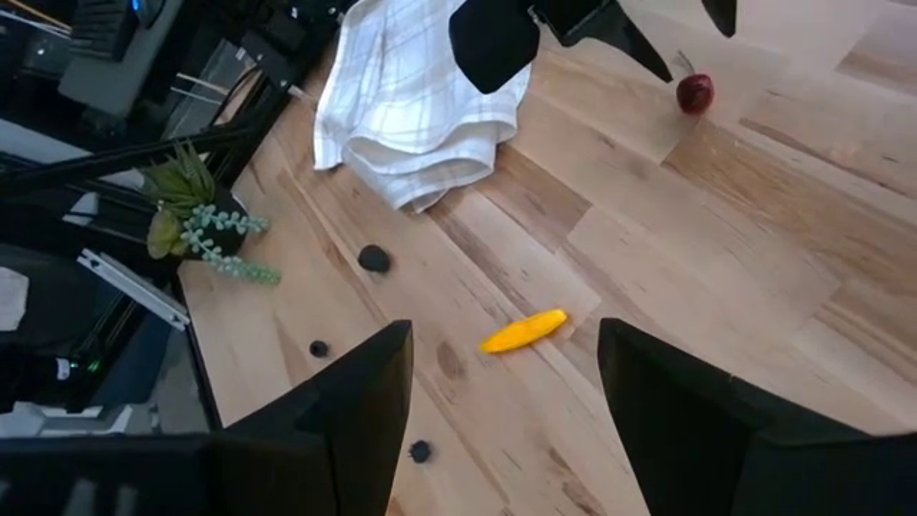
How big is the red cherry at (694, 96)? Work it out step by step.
True size ~ 2.3 cm
Endpoints: (694, 75), (694, 113)
Size in the image = 113 - 75 = 38 px
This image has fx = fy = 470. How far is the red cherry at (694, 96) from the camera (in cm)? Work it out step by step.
Distance = focal length * true size / size in the image = 470 * 2.3 / 38 = 28.4 cm
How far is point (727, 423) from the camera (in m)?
0.061
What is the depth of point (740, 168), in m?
0.269
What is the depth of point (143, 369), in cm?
136.8
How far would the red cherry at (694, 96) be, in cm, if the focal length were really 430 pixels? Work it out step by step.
Distance = focal length * true size / size in the image = 430 * 2.3 / 38 = 26.0 cm
